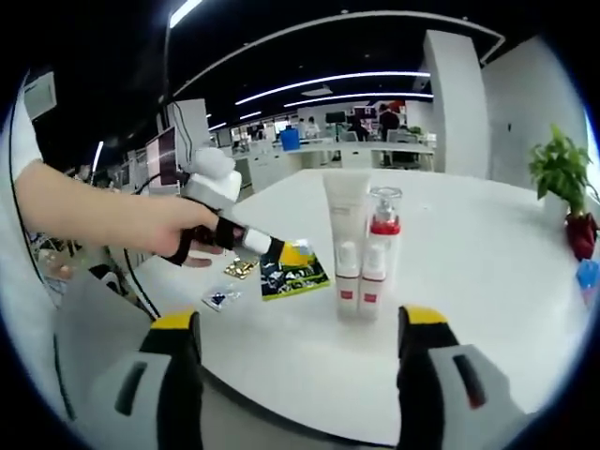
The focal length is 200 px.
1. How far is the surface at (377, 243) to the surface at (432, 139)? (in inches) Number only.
190.5
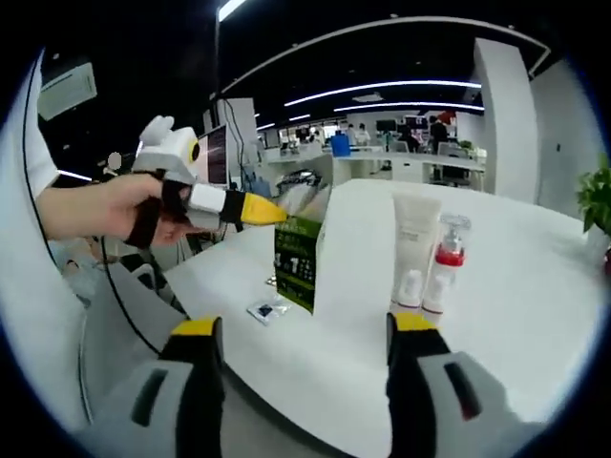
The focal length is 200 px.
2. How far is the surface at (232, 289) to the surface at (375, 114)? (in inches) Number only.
235.9
